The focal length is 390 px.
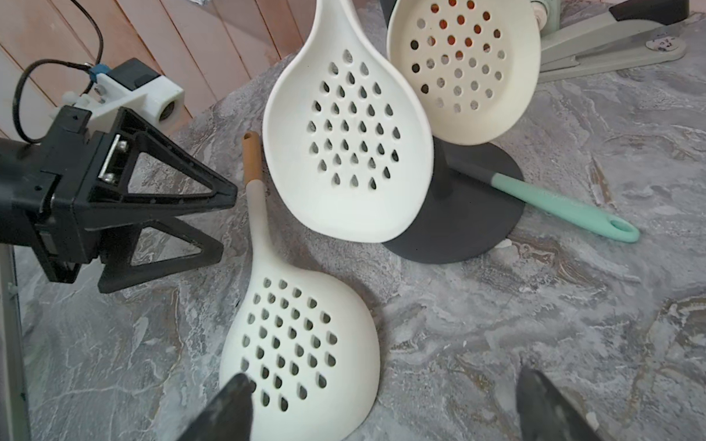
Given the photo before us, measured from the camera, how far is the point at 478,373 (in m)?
0.25

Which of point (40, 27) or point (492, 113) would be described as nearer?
point (492, 113)

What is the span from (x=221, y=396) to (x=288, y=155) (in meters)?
0.16

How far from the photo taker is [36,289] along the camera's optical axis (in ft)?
1.47

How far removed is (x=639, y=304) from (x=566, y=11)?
0.39 metres

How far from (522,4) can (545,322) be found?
189mm

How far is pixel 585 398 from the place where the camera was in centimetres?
22.0

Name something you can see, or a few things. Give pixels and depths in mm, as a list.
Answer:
- cream skimmer (300, 358): 259 mm

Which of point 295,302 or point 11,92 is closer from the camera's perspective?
point 295,302

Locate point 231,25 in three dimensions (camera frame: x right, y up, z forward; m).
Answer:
(-0.201, 0.308, 0.645)

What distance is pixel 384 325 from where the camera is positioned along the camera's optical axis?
290 mm

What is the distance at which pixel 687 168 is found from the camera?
0.919 feet

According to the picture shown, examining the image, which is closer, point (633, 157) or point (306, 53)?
point (306, 53)

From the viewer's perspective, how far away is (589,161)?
315 mm

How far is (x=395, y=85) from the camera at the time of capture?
0.19 metres

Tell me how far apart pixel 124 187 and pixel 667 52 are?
1.599 ft

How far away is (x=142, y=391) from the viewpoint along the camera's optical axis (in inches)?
12.83

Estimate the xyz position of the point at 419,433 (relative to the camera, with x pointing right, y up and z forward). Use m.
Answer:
(0.040, -0.115, 0.241)
